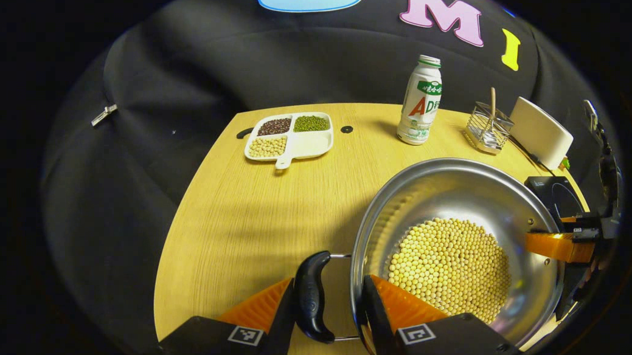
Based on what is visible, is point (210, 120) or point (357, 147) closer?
point (357, 147)

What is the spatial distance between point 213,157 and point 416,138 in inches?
15.45

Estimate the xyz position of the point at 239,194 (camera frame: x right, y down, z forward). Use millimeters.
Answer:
(-113, 27, 270)

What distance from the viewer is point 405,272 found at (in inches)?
6.39

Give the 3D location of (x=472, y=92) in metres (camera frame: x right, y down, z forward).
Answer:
(0.551, -0.375, 0.468)

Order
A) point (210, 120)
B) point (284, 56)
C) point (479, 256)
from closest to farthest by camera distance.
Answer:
point (479, 256) → point (284, 56) → point (210, 120)

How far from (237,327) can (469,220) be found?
277 mm

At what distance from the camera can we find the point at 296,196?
261mm

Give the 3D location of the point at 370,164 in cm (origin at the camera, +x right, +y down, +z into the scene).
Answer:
(8.6, -2.5, 30.2)

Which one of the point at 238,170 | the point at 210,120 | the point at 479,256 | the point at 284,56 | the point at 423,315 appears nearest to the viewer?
the point at 423,315

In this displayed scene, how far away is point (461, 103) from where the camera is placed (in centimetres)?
51.1

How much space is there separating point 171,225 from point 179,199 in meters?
0.389

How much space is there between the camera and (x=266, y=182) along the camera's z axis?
286 millimetres

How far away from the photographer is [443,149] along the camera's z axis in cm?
32.6

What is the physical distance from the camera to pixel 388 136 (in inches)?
14.29

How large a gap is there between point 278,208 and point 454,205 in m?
0.229

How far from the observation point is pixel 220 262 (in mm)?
191

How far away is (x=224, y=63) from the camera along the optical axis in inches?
15.52

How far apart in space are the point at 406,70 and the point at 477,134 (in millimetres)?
324

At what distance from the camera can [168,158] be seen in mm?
506

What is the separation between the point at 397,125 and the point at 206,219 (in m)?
0.422

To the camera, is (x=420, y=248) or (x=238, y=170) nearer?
(x=420, y=248)

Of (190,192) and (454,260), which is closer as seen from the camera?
(454,260)
